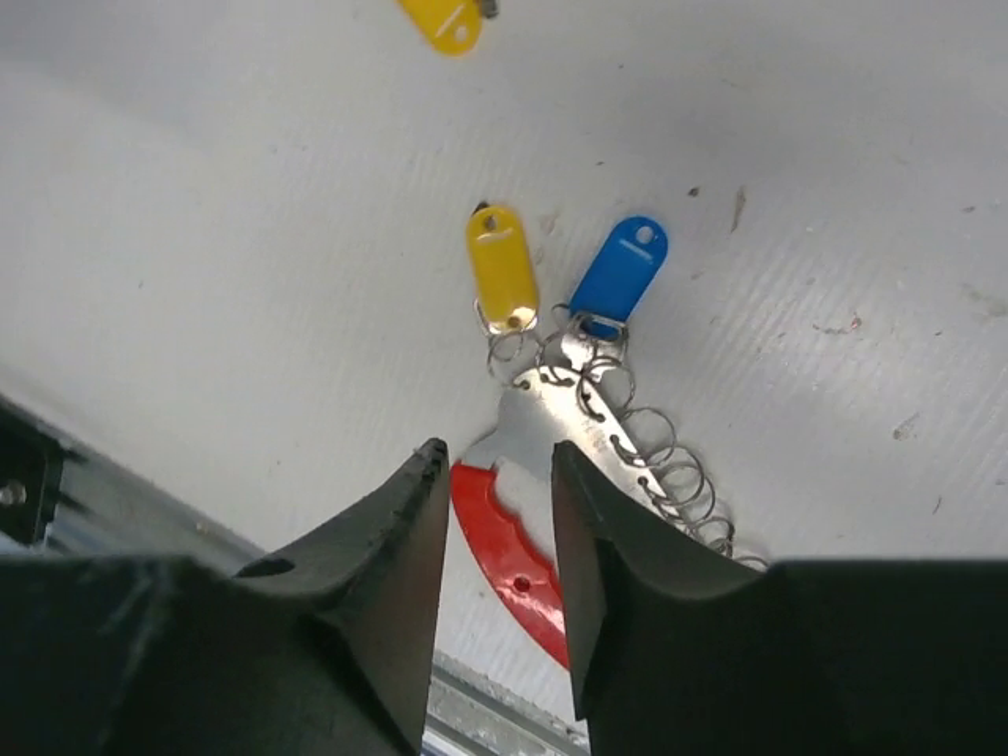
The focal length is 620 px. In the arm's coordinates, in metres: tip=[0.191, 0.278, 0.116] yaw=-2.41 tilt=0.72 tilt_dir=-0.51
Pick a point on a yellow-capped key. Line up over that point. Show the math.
Yellow-capped key: pixel (495, 235)
Spot straight below the gripper: (571, 377)
Error right in the image ≈ -0.031 m
Error up in the image ≈ 0.055 m
Image right, in the arm's axes = (cos(yaw), sin(yaw)) = (cos(-2.41), sin(-2.41)) = (-0.744, -0.668)
Image up, in the arm's axes = (-sin(yaw), cos(yaw)) = (0.668, -0.744)
Move = error right * image right + error up * image up = -0.031 * (-0.744, -0.668) + 0.055 * (0.668, -0.744) = (0.060, -0.020) m
New position = tip + move = (0.191, 0.278) + (0.060, -0.020) = (0.251, 0.258) m
Length of the move = sqrt(0.060^2 + (-0.020)^2) = 0.063 m
Lined up to begin with (within 0.02 m)? 0.063 >= 0.02, so no
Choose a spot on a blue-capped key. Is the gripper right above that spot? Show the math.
Blue-capped key: pixel (627, 260)
Spot straight below the gripper: (571, 377)
Error right in the image ≈ 0.019 m
Error up in the image ≈ 0.046 m
Image right, in the arm's axes = (cos(yaw), sin(yaw)) = (cos(-2.41), sin(-2.41)) = (-0.744, -0.668)
Image up, in the arm's axes = (-sin(yaw), cos(yaw)) = (0.668, -0.744)
Move = error right * image right + error up * image up = 0.019 * (-0.744, -0.668) + 0.046 * (0.668, -0.744) = (0.017, -0.047) m
New position = tip + move = (0.191, 0.278) + (0.017, -0.047) = (0.208, 0.231) m
Length of the move = sqrt(0.017^2 + (-0.047)^2) = 0.050 m
Lined up (within 0.02 m)? 0.050 >= 0.02, so no
